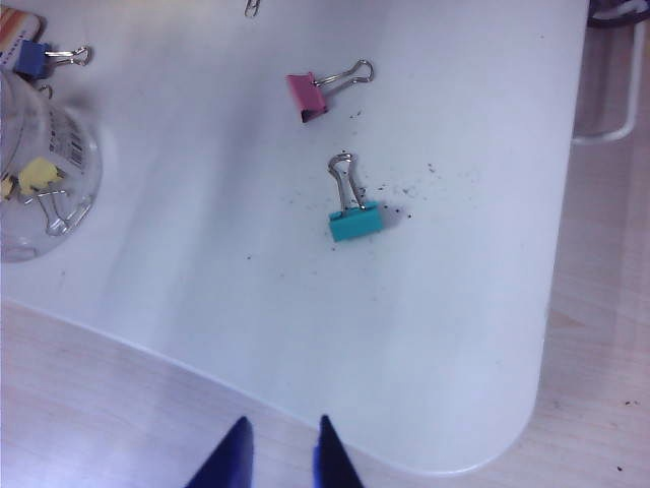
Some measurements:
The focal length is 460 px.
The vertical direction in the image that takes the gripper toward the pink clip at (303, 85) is up.
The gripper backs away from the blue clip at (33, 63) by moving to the right.
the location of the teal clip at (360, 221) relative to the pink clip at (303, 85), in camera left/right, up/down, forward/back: 1 inch to the right, 3 inches down and 1 inch back
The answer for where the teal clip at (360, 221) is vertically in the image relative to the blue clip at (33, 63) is down.
